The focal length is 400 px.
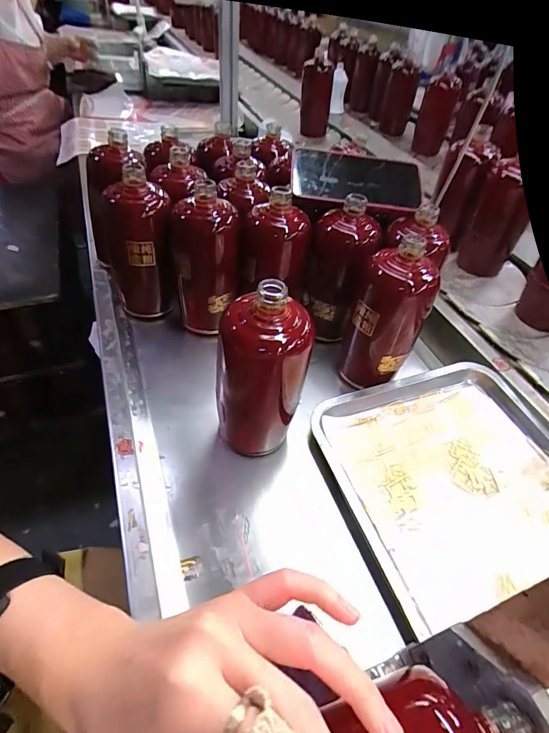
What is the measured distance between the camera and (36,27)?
3.558 feet

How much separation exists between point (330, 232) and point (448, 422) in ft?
0.89

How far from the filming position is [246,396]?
41.1 cm

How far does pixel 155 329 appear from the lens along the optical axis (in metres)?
0.56

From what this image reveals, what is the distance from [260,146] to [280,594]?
0.67m

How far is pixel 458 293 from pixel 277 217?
0.35 metres

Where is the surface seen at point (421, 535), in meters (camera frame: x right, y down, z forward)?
(0.140, 0.160, 0.381)

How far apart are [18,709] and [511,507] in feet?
1.52

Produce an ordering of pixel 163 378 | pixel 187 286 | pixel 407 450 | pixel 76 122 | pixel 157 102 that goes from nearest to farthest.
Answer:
pixel 407 450, pixel 163 378, pixel 187 286, pixel 76 122, pixel 157 102

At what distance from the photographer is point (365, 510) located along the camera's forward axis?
0.40 meters

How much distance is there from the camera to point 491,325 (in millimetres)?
598

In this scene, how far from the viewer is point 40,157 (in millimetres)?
1161

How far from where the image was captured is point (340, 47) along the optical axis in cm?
144.5

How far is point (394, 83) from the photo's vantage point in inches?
47.77

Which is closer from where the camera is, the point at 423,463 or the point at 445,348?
the point at 423,463

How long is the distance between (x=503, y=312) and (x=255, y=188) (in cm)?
42.1

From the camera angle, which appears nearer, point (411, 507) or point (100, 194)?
point (411, 507)

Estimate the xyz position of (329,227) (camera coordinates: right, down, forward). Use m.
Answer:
(0.067, -0.171, 0.495)

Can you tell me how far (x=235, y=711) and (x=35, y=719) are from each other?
273 millimetres

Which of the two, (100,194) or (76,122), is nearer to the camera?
(100,194)

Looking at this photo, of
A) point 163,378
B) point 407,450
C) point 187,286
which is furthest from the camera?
point 187,286

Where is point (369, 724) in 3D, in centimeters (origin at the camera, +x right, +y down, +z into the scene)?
(4.1, 15.4, 17.3)

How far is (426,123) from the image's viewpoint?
1068 mm
